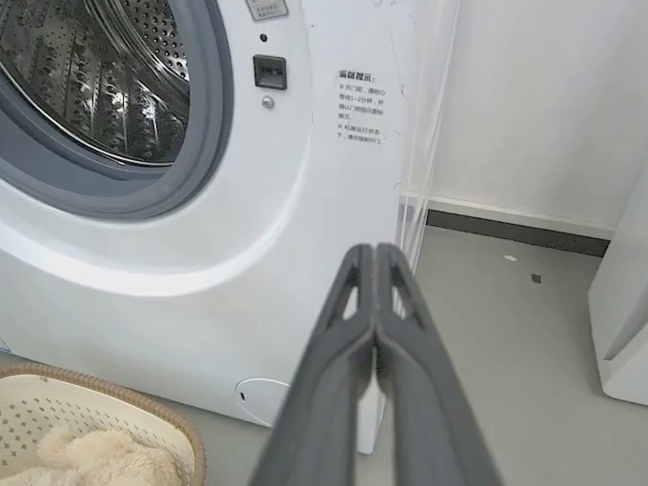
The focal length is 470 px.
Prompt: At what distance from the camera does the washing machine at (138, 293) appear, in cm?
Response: 51.0 centimetres

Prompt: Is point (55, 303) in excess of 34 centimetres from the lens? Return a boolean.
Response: true

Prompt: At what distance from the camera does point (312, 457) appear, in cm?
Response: 6.6 centimetres

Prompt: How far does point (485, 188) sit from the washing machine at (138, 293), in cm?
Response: 64.4 centimetres

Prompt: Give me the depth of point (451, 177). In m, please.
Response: 0.890 metres

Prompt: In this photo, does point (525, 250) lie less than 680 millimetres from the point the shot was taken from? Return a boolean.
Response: false

